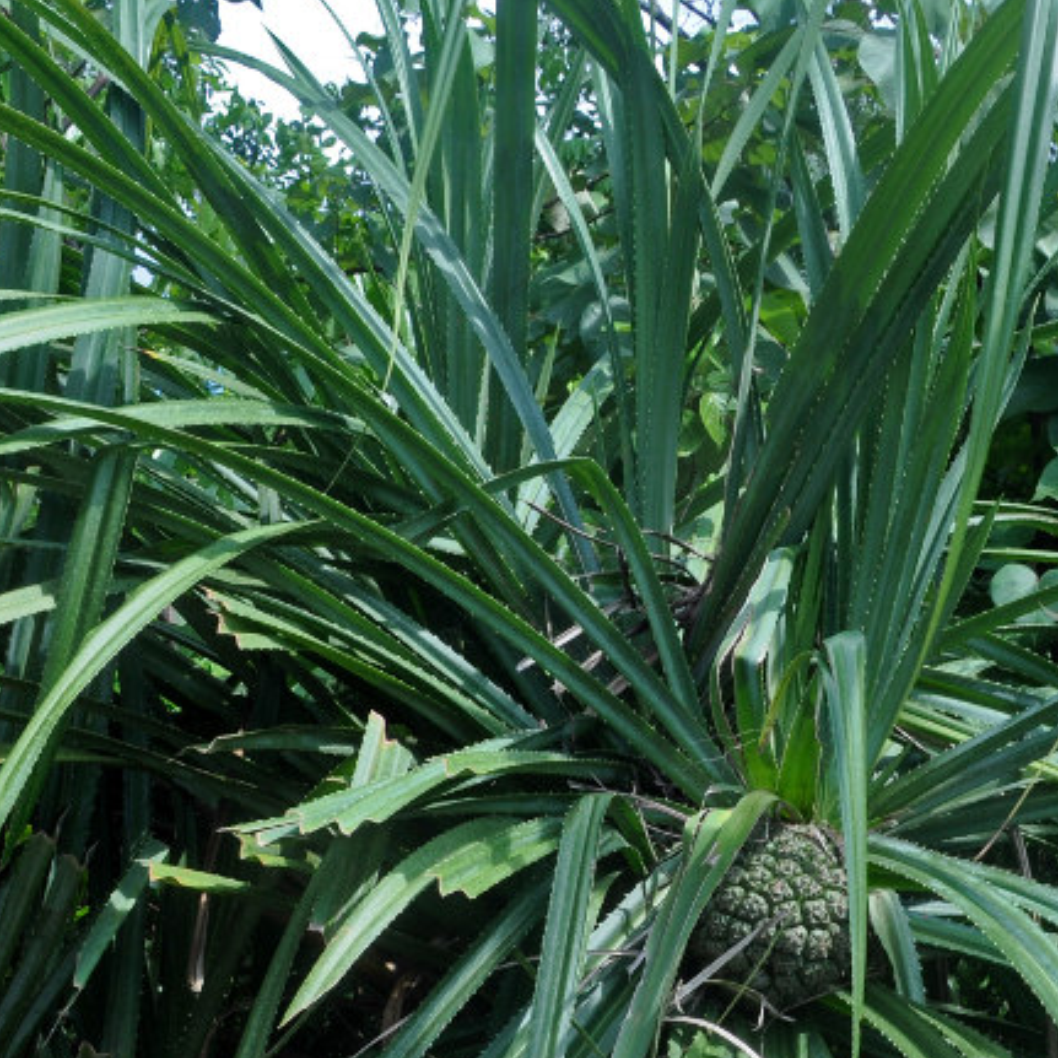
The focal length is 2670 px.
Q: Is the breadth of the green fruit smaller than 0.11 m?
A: No.
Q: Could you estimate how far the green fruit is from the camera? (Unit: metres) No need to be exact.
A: 2.5
